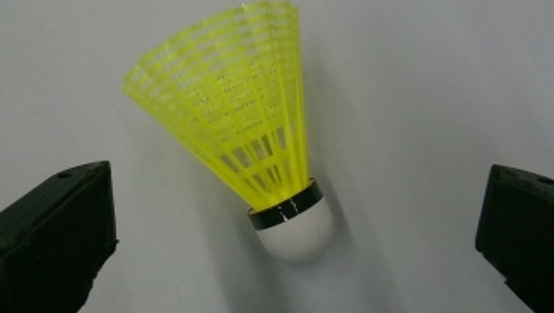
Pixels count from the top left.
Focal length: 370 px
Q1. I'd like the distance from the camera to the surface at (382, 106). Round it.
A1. 15 cm.

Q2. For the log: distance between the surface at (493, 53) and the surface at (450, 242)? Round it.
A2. 8 cm.

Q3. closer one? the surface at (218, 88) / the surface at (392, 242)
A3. The surface at (218, 88).

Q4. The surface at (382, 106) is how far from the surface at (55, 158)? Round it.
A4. 14 cm.

